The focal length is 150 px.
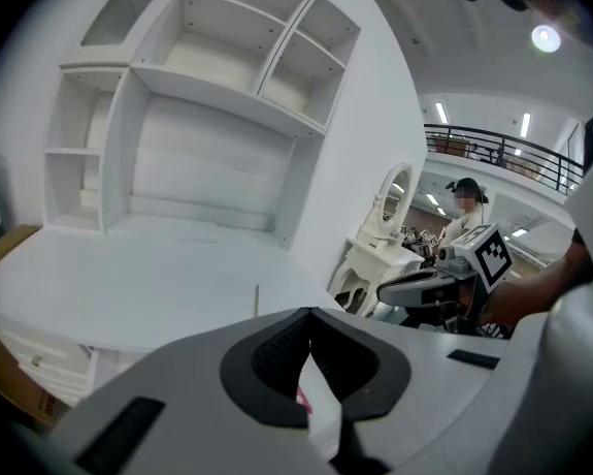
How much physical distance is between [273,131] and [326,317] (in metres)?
0.800

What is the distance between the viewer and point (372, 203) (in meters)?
1.262

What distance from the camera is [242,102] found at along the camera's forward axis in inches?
16.31

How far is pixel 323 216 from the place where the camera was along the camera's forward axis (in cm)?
103.4

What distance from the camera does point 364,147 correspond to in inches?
37.35

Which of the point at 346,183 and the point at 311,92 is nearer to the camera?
the point at 311,92

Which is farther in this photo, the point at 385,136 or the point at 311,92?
the point at 385,136

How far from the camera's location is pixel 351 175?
39.37 inches

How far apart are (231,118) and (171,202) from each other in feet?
1.454

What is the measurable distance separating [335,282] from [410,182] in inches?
52.80

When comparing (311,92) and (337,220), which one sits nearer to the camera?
(311,92)

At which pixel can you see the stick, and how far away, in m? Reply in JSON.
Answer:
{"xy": [257, 299], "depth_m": 0.365}

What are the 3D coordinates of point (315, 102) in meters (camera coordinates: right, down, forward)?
(0.077, -0.620, 0.575)

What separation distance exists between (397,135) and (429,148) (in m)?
3.615

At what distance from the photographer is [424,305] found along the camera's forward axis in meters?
0.156

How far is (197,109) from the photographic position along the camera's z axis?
0.469m

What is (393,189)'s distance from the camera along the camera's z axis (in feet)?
4.678

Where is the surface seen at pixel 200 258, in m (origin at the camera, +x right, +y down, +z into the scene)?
(-0.290, 0.065, 0.435)
